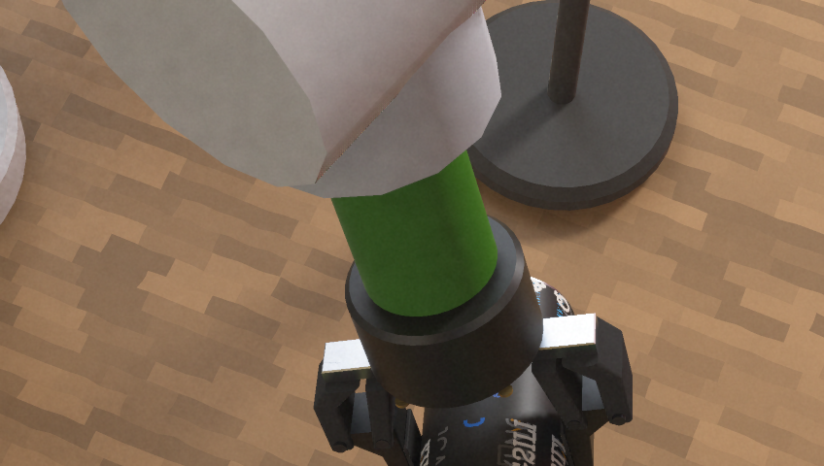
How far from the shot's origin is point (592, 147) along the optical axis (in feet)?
3.316

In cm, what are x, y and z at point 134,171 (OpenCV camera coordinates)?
(-12.9, -2.9, 102.1)

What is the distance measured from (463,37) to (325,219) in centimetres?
40.9

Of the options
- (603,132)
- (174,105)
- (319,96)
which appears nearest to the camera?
(319,96)

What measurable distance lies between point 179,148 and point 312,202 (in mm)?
69

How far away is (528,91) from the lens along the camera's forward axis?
3.359 feet

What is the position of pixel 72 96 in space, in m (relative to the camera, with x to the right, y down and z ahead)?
(-0.161, -0.065, 1.039)

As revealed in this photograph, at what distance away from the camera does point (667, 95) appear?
3.360 ft

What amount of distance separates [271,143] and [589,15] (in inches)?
18.97

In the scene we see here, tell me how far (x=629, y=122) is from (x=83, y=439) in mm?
288

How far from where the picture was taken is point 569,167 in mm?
1006

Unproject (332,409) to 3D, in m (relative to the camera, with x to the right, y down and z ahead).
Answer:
(-0.027, 0.059, 0.735)

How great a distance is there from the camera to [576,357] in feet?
2.340

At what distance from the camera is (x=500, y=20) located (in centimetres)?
104.2

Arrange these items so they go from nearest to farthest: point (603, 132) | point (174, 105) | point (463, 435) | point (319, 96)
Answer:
point (319, 96) → point (174, 105) → point (463, 435) → point (603, 132)

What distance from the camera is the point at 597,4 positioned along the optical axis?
1.068 m

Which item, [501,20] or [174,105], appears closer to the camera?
[174,105]

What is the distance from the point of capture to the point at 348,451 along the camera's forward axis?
0.959 metres

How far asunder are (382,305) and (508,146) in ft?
1.098

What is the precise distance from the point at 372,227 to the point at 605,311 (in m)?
0.353

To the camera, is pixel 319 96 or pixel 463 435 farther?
pixel 463 435

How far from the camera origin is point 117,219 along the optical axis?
100.9 centimetres

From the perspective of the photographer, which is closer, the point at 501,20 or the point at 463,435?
the point at 463,435
